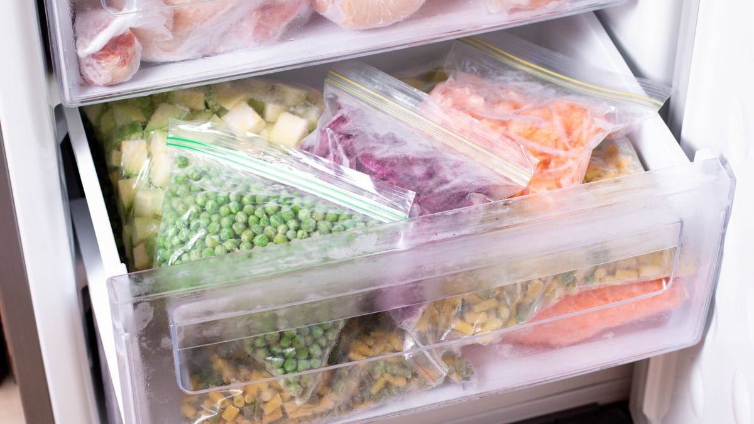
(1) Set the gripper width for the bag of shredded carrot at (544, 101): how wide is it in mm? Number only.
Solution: 150
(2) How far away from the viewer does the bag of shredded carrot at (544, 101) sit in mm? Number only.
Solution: 902
